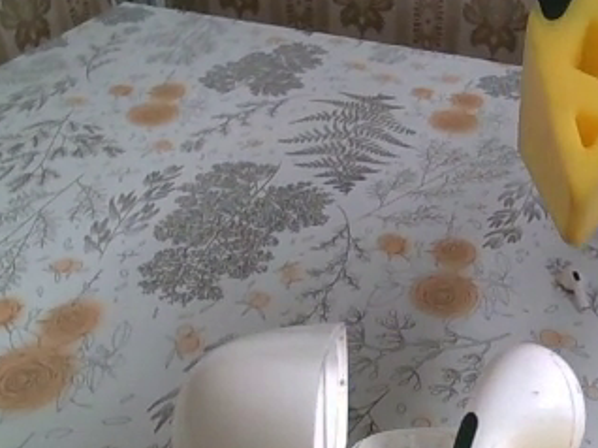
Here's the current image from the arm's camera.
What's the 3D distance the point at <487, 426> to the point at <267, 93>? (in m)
The distance is about 0.578 m.
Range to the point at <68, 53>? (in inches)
Looks like 28.3 in.
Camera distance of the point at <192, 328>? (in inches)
It's 15.8 in away.
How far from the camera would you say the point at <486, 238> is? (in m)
I'd estimate 0.455 m.
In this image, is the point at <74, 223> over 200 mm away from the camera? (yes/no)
Yes
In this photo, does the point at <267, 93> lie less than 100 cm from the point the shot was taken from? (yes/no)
Yes
